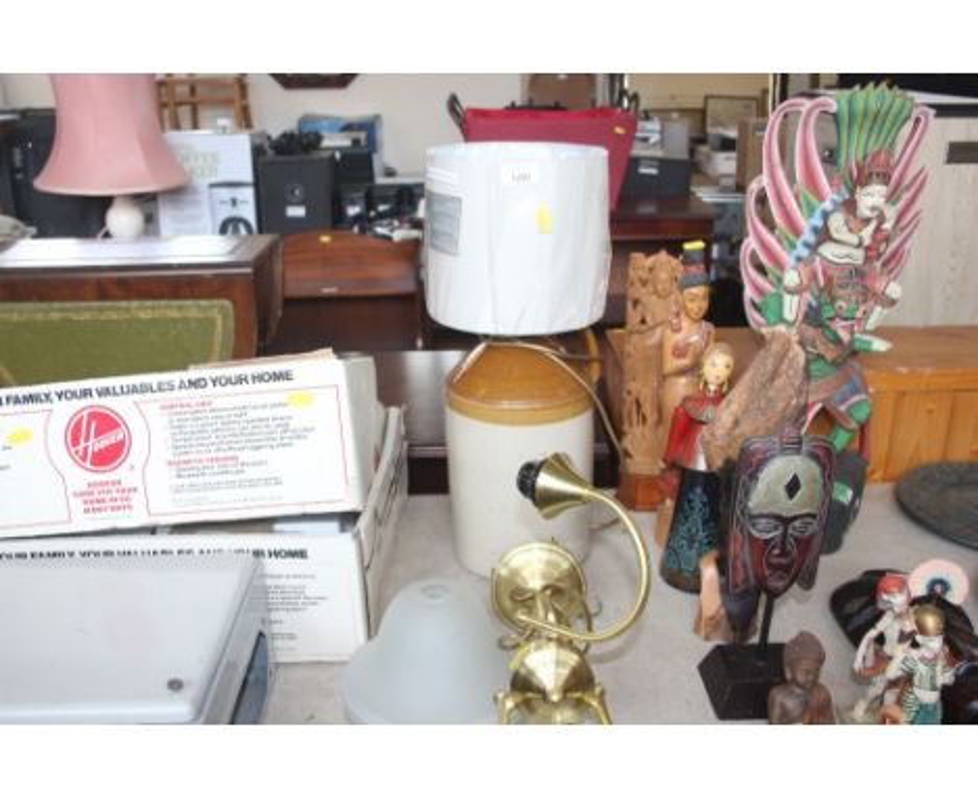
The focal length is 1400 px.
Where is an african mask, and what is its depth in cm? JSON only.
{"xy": [778, 512], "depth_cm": 160.3}
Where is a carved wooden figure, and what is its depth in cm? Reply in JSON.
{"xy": [836, 253], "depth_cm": 200.9}
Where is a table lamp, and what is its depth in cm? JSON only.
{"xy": [504, 293], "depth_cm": 180.4}
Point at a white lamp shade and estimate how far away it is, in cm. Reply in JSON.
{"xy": [517, 237], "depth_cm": 177.9}
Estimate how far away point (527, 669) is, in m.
1.523
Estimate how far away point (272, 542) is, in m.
1.705
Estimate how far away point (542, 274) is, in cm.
179.9
